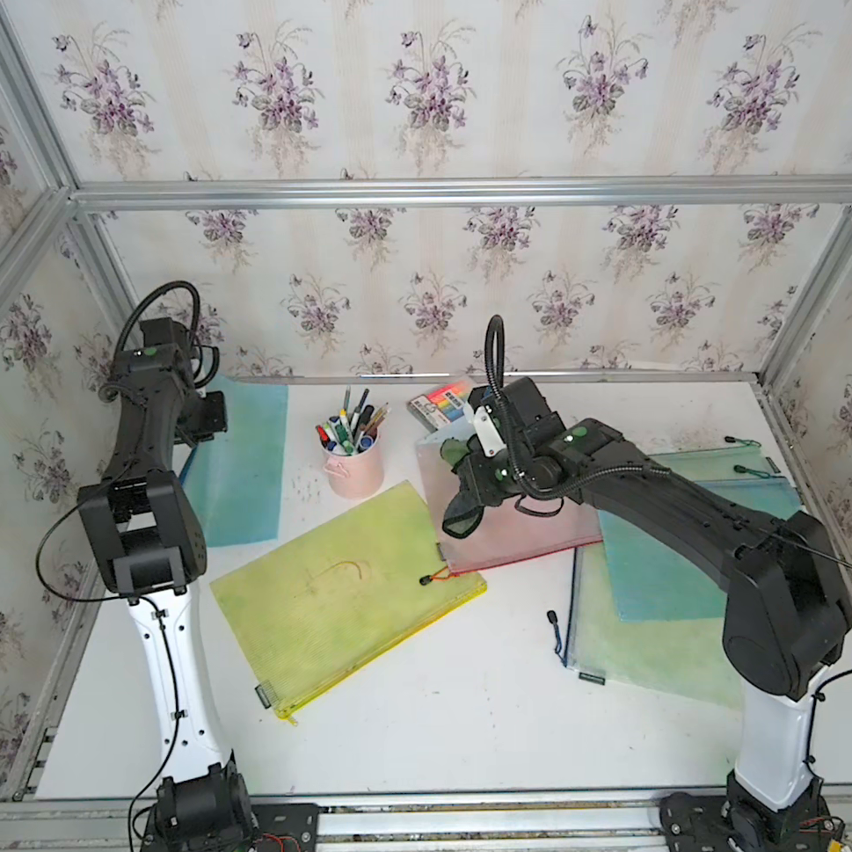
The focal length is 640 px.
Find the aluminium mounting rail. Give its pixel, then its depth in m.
(54, 843), 0.758 m
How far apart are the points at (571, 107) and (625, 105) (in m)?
0.075
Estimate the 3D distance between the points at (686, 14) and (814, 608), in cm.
74.6
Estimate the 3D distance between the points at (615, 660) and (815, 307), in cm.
71.5
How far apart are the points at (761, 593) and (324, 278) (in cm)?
87.9
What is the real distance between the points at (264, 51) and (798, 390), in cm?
105.8
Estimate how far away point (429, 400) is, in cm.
118.5
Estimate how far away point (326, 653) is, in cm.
89.7
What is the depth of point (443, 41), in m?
0.846
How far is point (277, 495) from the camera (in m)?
1.062
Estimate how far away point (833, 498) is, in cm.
111.6
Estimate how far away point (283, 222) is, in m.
1.038
